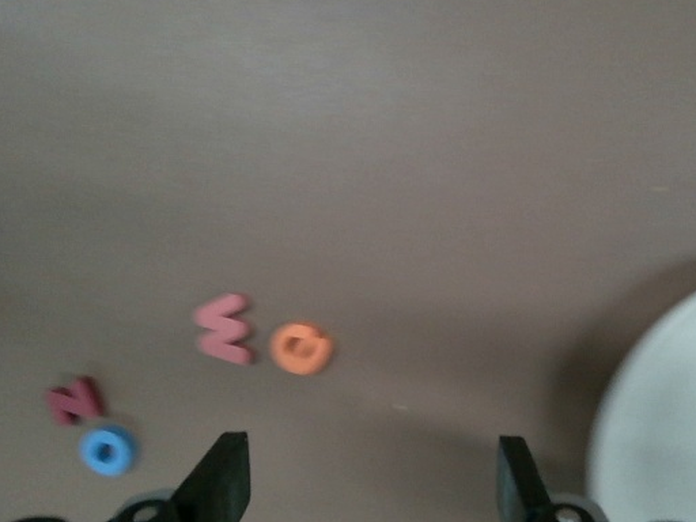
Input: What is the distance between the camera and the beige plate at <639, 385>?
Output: around 23.7 cm
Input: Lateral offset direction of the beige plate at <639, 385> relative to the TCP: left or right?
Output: right
